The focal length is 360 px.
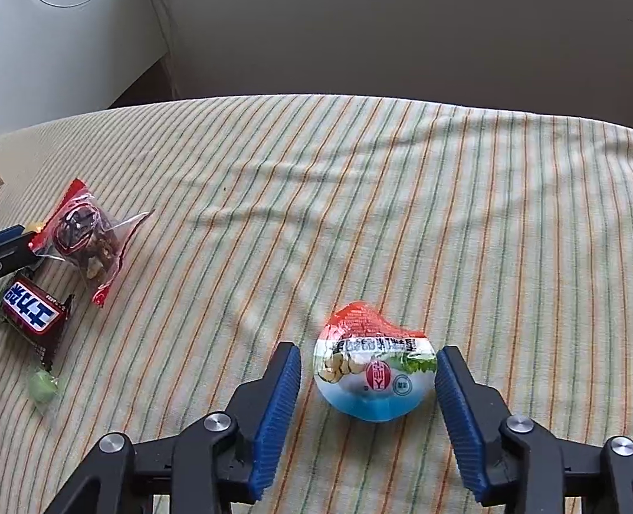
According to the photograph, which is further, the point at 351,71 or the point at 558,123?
the point at 351,71

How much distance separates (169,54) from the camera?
2.274ft

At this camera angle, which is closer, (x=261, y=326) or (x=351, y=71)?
(x=261, y=326)

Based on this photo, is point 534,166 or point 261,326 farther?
point 534,166

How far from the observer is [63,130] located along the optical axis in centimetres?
28.8

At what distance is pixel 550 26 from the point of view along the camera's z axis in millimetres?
403

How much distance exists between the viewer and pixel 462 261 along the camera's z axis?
14.5 centimetres

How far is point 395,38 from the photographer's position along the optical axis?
526mm

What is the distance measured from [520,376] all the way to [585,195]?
0.352ft

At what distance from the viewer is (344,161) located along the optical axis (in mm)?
187

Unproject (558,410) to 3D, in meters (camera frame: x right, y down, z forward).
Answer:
(0.087, 0.057, 0.103)

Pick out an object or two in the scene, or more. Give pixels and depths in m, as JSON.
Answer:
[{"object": "small dome pack", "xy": [374, 376], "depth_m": 0.110}]

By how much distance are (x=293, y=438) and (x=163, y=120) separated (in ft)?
0.774

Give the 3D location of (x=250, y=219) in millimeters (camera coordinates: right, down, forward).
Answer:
(-33, -18, 176)

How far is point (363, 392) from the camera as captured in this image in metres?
0.107

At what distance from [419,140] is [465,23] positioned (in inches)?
17.78

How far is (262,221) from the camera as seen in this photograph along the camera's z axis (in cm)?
17.4

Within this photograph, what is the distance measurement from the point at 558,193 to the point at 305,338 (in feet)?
0.469
